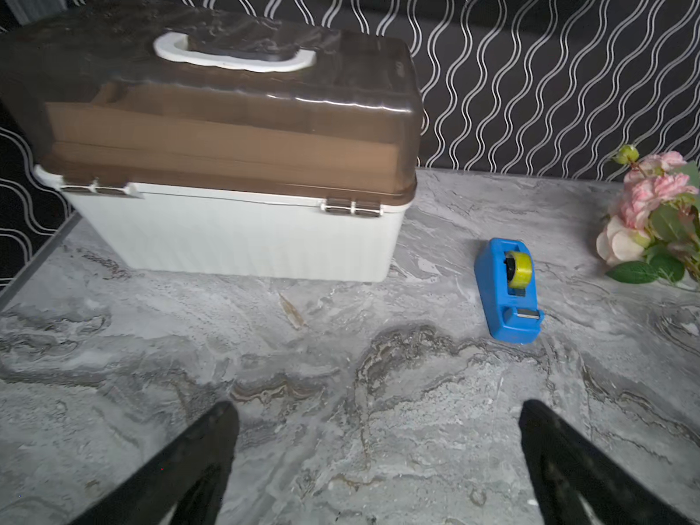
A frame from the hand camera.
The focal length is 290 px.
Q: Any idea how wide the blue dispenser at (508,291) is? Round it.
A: 3in wide.
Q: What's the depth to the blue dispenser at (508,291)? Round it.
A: I'd say 14in.
